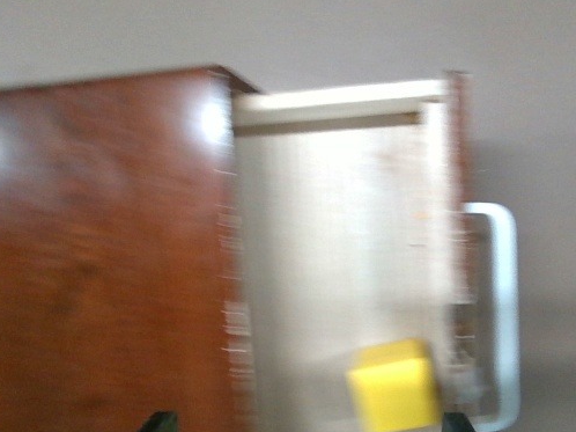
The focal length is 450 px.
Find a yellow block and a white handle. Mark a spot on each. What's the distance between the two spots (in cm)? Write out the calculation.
Yellow block: pixel (390, 378), depth ~ 30.6 cm
White handle: pixel (503, 254), depth ~ 44.4 cm
Offset in the image plane ~ 15.3 cm
Depth offset = 44.4 - 30.6 = 13.8 cm
Straight-line distance = sqrt(offset in the image plane**2 + depth offset**2) = sqrt(15.3**2 + 13.8**2) = 20.6 cm
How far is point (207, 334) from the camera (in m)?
0.279
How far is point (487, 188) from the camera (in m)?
0.440
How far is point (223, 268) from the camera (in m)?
0.272
